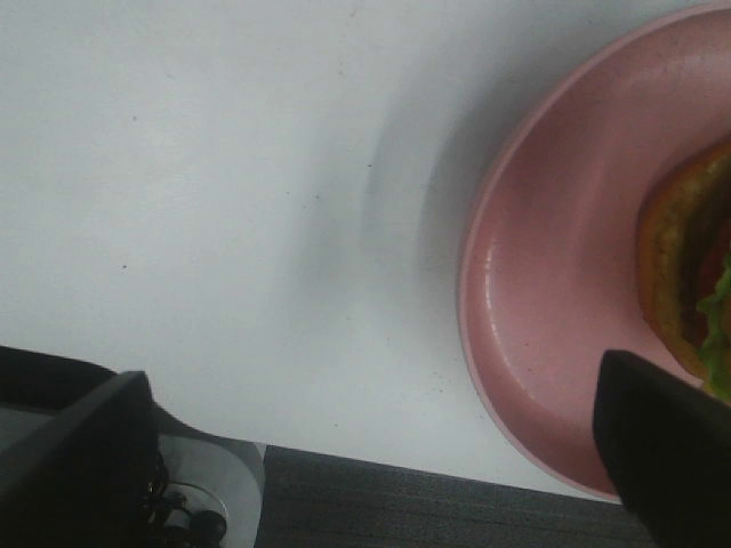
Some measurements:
The pink plate at <548, 309> lies at roughly twenty-five centimetres from the camera.
A straight line from the point at <455, 403> to the burger at <684, 268> would be eleven centimetres long.
The distance between the lens and the burger at <684, 268> is twenty-three centimetres.
In camera coordinates, the point at <347, 236> has a depth of twenty-three centimetres.
